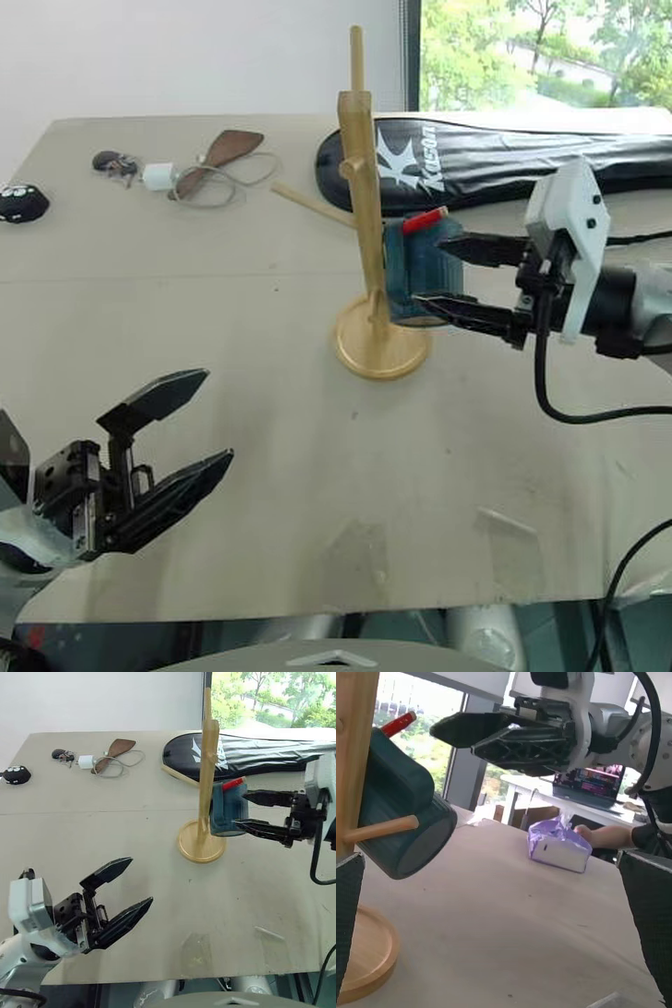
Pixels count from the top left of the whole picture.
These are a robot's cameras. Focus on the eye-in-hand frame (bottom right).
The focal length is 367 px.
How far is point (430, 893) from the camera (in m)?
0.429
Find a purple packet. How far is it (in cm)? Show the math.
Pixel: (561, 845)
Endpoints: (528, 833), (591, 850)
Size in pixels = √((591 - 528)² + (850 - 833)²) = 65 px
True size ≈ 11.0 cm
Distance from the camera = focal length × true size / size in pixels = 367 × 11.0 / 65 = 62.1 cm
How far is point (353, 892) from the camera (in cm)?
9.3
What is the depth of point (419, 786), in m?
0.231
